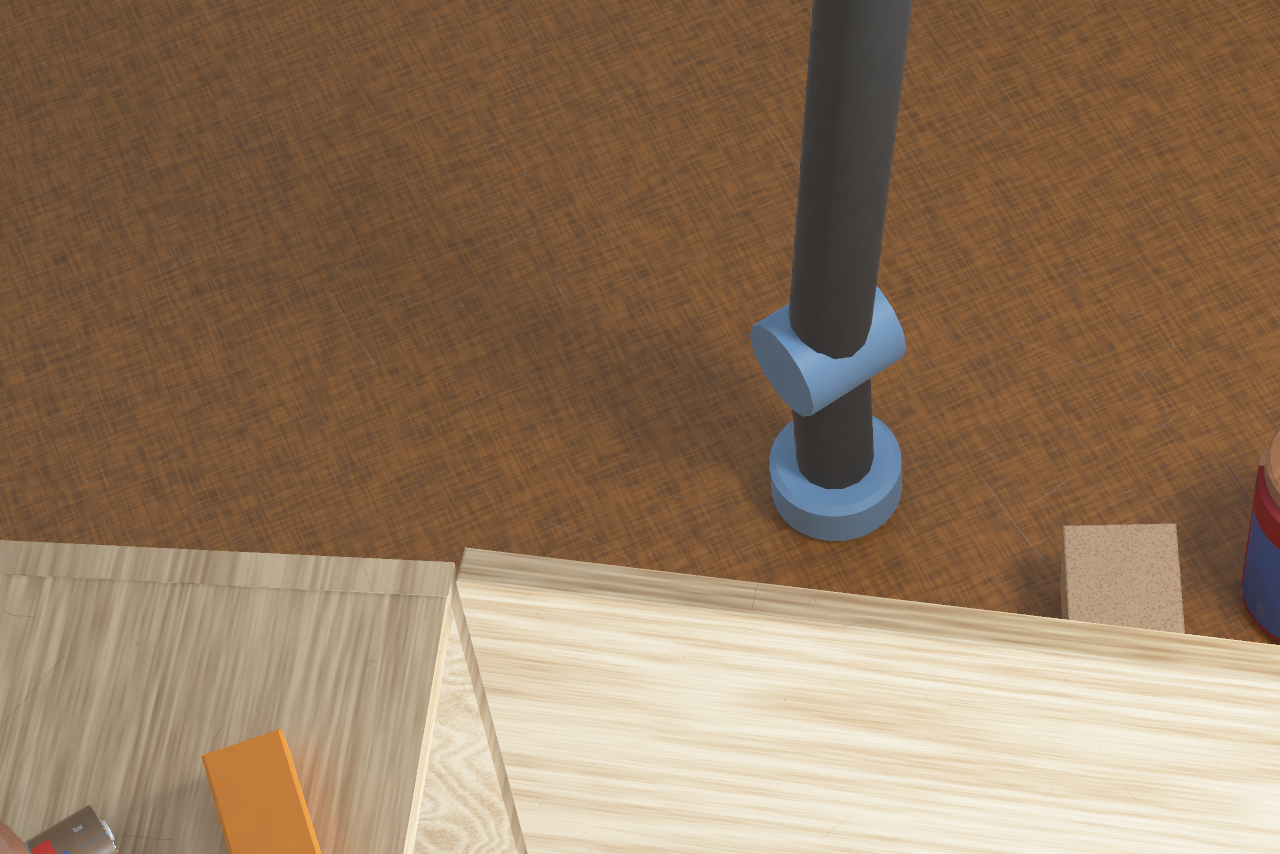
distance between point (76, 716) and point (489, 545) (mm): 792
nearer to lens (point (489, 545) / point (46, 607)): point (46, 607)
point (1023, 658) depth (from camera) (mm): 1009
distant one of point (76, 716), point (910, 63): point (910, 63)
